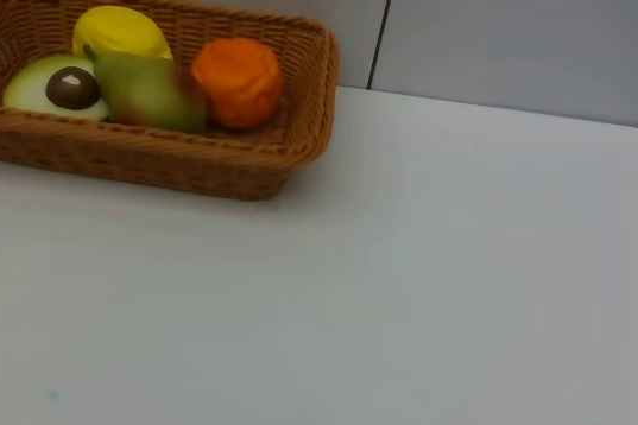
Suppose the image were accidentally flipped horizontally. Would the lemon then show up to the right or left of the orange at <239, 71>? Answer: Right.
Would turning the camera left swing it toward or away from the lemon? Answer: Toward.
